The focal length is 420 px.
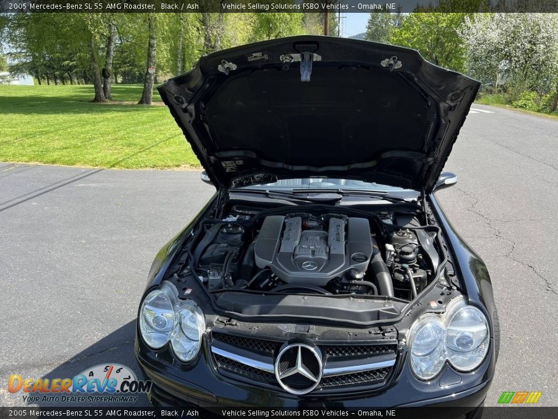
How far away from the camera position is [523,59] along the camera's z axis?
2566 cm

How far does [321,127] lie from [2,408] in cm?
284

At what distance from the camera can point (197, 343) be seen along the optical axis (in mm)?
2115

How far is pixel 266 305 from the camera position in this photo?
7.25 feet

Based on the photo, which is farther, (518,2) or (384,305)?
(518,2)

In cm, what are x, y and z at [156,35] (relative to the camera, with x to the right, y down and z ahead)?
(-595, -846, 2028)

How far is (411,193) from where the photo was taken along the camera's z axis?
342 cm

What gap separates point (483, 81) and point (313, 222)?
3092 centimetres

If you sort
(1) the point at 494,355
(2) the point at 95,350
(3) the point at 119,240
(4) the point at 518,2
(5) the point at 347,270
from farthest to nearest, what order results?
(4) the point at 518,2 > (3) the point at 119,240 > (2) the point at 95,350 > (5) the point at 347,270 > (1) the point at 494,355

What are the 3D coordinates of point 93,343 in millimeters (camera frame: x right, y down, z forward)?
(-1448, 1044, 3264)

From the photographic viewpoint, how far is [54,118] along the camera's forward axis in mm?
17047

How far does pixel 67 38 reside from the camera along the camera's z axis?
20359 mm

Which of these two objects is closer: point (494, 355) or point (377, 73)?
point (494, 355)

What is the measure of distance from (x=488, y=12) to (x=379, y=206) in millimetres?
37581

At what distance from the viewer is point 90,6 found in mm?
18578

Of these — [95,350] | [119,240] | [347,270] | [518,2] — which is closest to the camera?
[347,270]

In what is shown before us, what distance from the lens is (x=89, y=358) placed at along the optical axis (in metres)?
3.09

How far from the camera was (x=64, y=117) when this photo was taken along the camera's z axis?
17.1m

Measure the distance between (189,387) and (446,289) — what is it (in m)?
1.44

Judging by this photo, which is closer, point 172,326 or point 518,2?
point 172,326

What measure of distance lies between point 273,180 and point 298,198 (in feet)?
0.99

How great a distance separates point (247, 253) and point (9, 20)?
2490 cm

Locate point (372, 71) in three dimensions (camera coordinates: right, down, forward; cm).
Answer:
(59, -86, 261)
